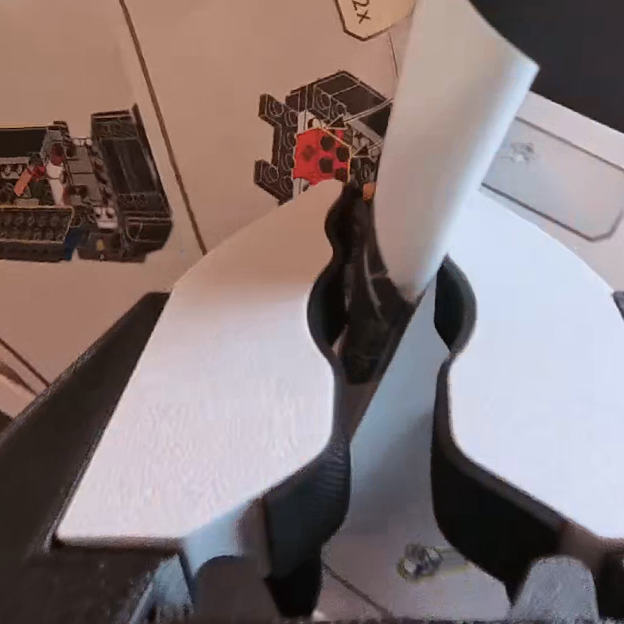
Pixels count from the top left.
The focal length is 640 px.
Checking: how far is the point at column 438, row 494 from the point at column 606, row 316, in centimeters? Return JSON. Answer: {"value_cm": 3.4}
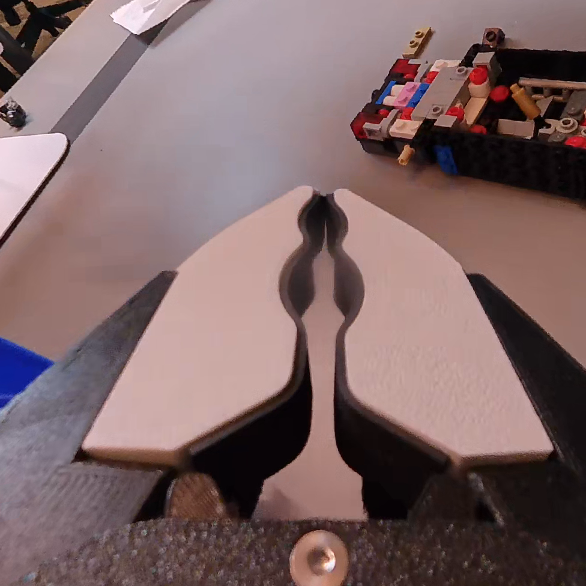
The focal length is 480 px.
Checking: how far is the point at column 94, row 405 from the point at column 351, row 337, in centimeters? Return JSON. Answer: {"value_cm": 3.9}
